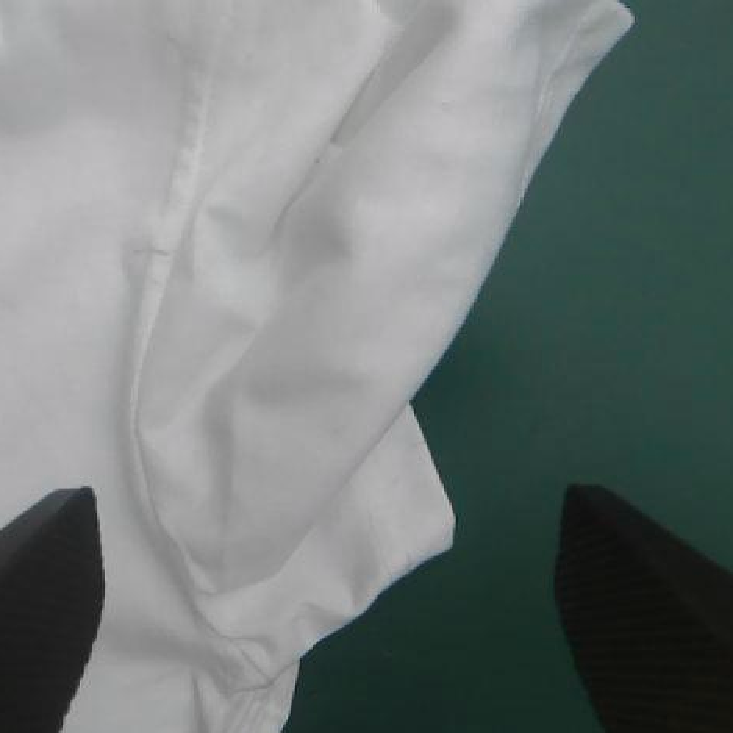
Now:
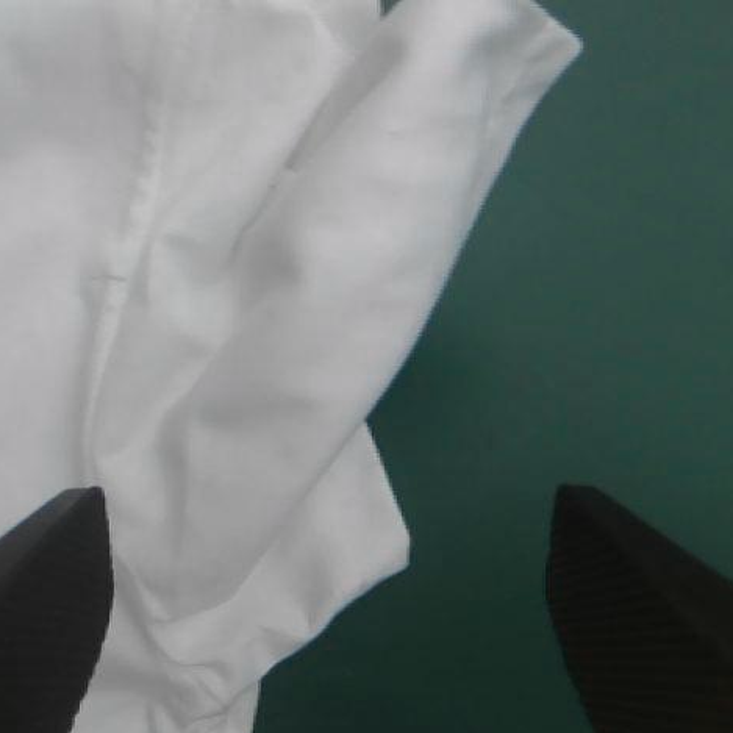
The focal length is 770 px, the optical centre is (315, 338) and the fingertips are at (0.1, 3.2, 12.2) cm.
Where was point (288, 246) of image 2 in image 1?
[336, 220]
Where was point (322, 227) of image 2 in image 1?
[373, 201]
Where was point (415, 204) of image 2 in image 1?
[466, 178]
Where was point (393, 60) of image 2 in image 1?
[444, 29]
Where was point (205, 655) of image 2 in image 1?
[251, 629]
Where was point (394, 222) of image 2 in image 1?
[445, 197]
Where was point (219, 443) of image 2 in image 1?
[265, 418]
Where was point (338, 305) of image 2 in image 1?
[388, 281]
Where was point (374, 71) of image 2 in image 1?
[424, 41]
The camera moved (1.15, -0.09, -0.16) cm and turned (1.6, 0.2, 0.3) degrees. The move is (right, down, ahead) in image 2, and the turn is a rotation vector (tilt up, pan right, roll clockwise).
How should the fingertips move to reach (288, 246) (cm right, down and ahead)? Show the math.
In image 1: (336, 220)
Lens distortion: small
Without the rotation = (336, 220) rotated by (-1.6, -0.2, -0.3) degrees = (333, 242)
Shift in x = 333 − 288 = 45 px
Pixels from centre = 333 − 315 = 18 px
Depth = (focal length × move right − pixels from centre × move ahead) / shift = (770 × 1.15 − 18 × (-0.16)) / 45 = (885.5 − (-2.88)) / 45 = 888.38 / 45 = 19.7 cm
Right of the camera = (x − centre x) × depth / focal length = (288 − 315) × 19.7 / 770 = -0.7 cm
Down from the camera = (y − centre y) × depth / focal length = (246 − 338) × 19.7 / 770 = -2.4 cm
Offset = (right, down, depth) − fingertips = (-0.7, -2.4, 19.7) − (0.1, 3.2, 12.2) = (-0.8, -5.6, 7.5) cm
Between the fingers? no
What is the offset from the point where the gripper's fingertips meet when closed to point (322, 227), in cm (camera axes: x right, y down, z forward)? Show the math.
In image 1: (373, 201)
Lens distortion: small
Without the rotation = (373, 201) rotated by (-1.6, -0.2, -0.3) degrees = (369, 223)
Shift in x = 369 − 322 = 47 px
Pixels from centre = 369 − 315 = 54 px
Depth = (focal length × move right − pixels from centre × move ahead) / shift = (770 × 1.15 − 54 × (-0.16)) / 47 = (885.5 − (-8.64)) / 47 = 894.14 / 47 = 19.0 cm
Right of the camera = (x − centre x) × depth / focal length = (322 − 315) × 19.0 / 770 = 0.2 cm
Down from the camera = (y − centre y) × depth / focal length = (227 − 338) × 19.0 / 770 = -2.7 cm
Offset = (right, down, depth) − fingertips = (0.2, -2.7, 19.0) − (0.1, 3.2, 12.2) = (0.1, -5.9, 6.8) cm
Between the fingers? no
